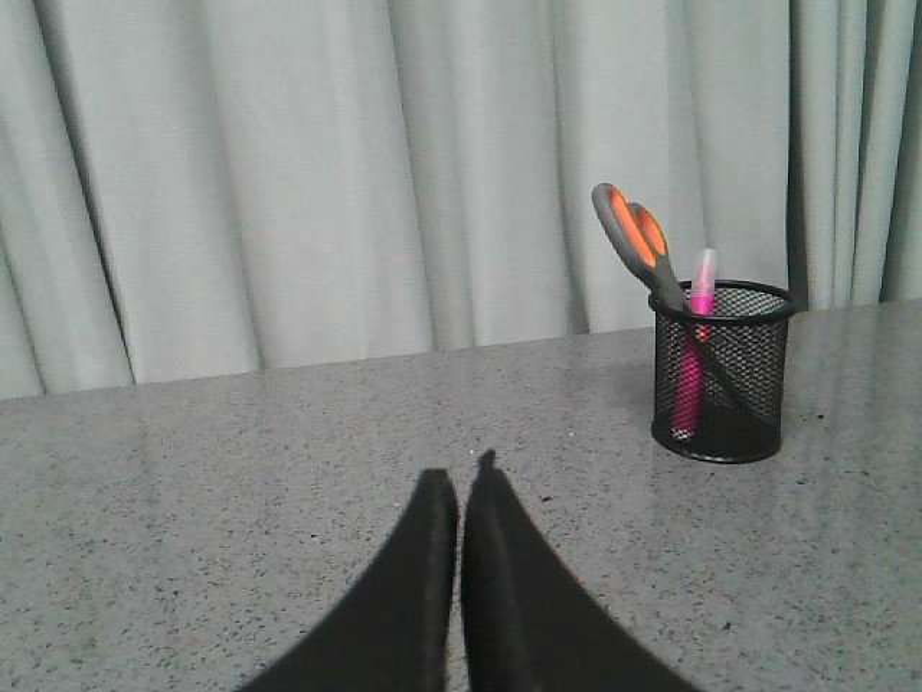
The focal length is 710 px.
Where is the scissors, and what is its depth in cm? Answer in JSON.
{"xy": [631, 229], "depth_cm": 45.7}
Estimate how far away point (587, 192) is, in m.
0.665
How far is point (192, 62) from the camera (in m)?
0.574
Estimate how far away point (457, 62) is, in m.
0.613
